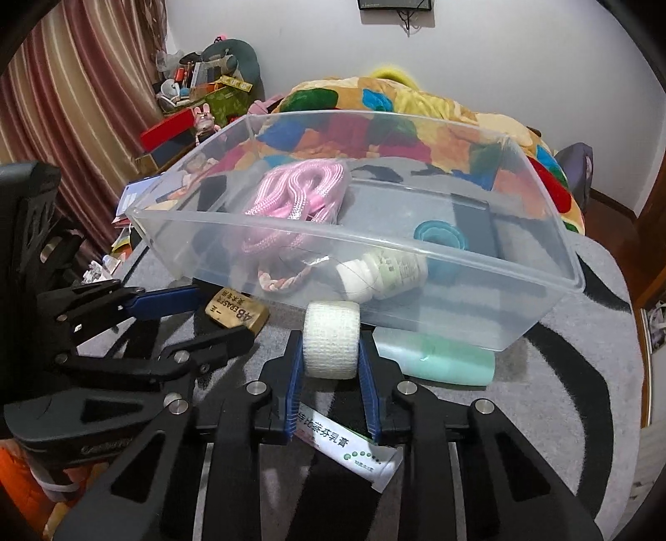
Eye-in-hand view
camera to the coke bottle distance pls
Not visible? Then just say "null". null
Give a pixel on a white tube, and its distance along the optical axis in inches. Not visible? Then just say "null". x=350, y=450, 3.8 inches
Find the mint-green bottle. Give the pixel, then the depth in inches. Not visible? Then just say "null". x=441, y=360, 4.5 inches
